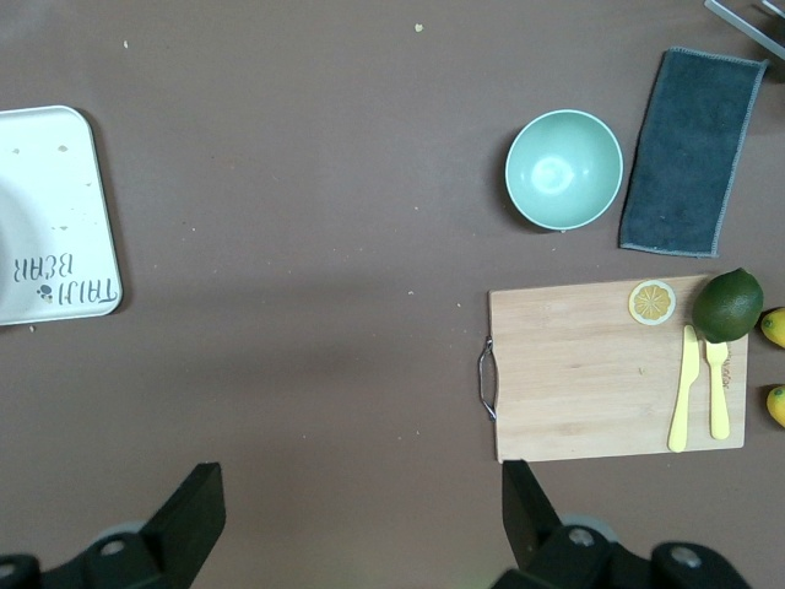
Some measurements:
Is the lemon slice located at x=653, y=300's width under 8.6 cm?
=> yep
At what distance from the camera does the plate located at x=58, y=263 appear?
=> 62 cm
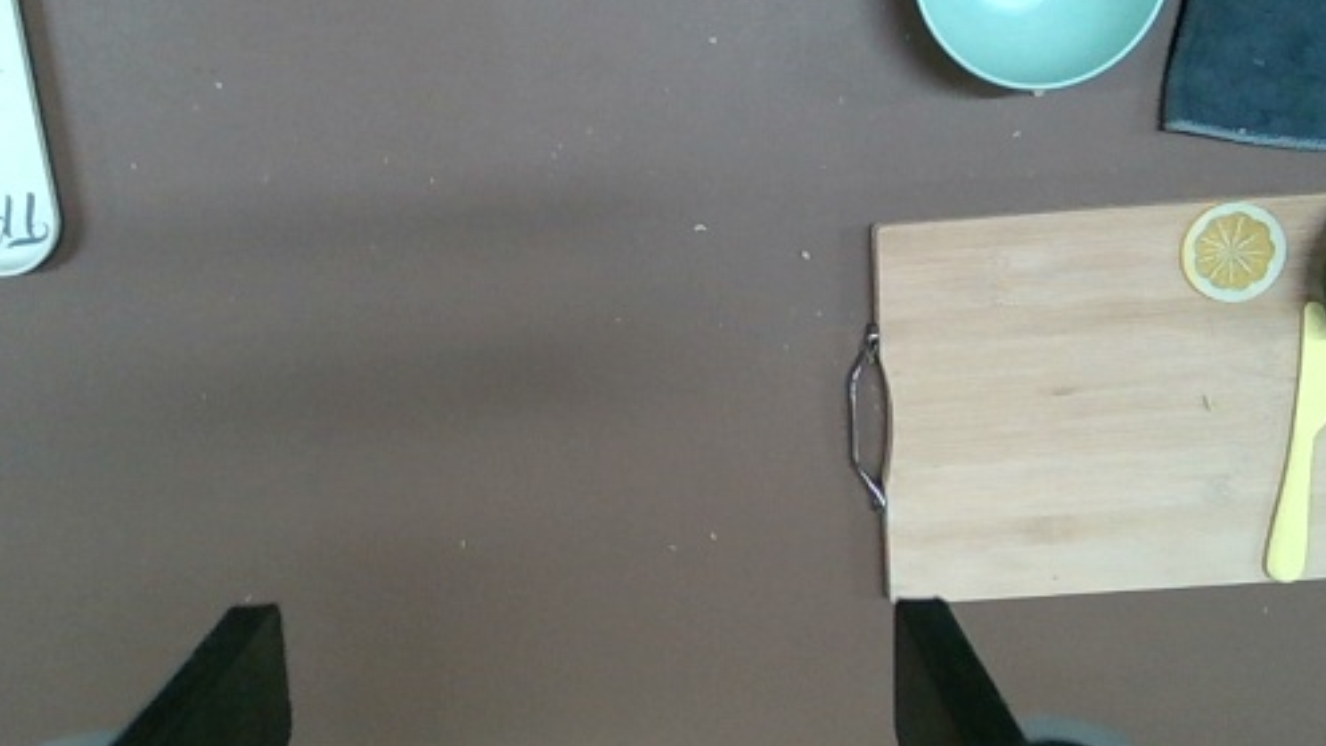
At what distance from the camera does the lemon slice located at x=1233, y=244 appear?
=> 59 cm
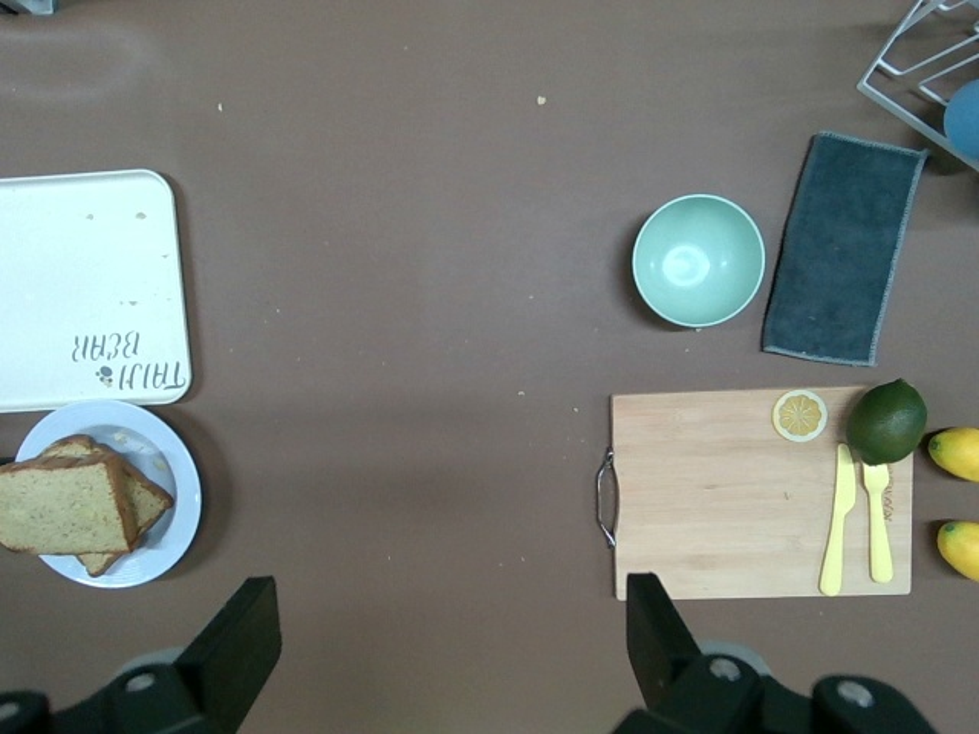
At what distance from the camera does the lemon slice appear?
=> 64 cm
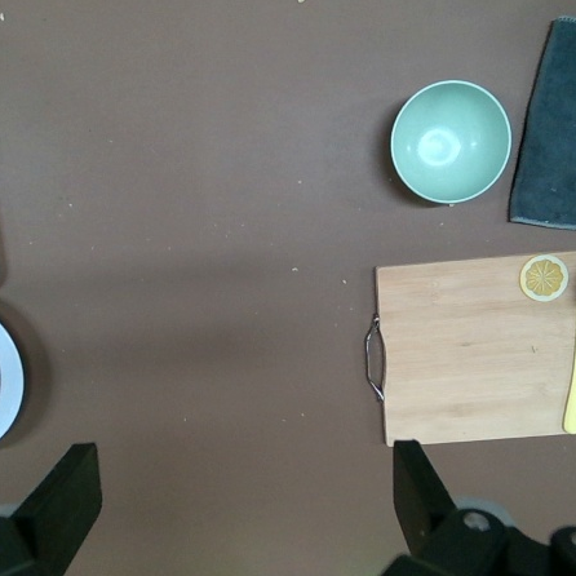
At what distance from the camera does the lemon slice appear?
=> 61 cm
